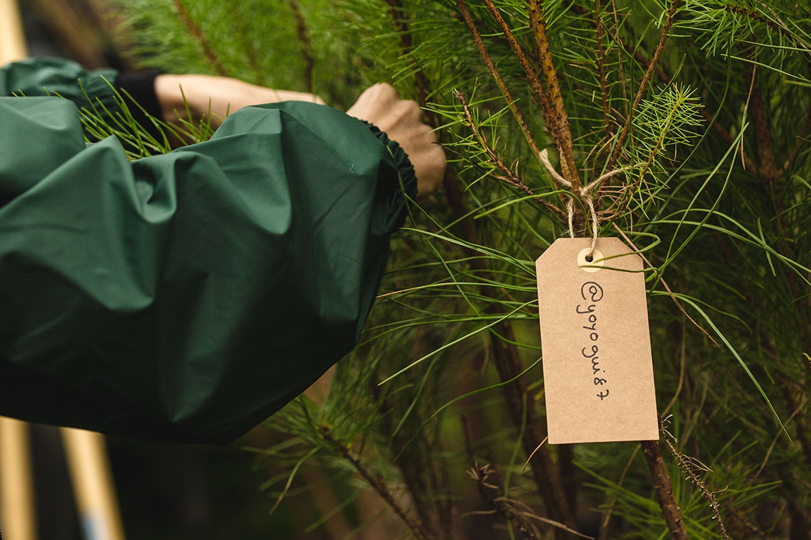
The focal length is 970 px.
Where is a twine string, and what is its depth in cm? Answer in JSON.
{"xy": [581, 195], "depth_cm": 57.2}
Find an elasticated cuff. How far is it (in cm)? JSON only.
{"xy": [404, 175], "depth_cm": 69.1}
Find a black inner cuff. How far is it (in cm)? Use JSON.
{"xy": [142, 98], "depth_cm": 87.8}
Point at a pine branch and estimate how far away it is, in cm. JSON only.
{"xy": [500, 163], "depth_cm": 58.9}
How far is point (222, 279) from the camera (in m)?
0.58
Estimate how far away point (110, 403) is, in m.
0.59
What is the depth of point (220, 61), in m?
0.97
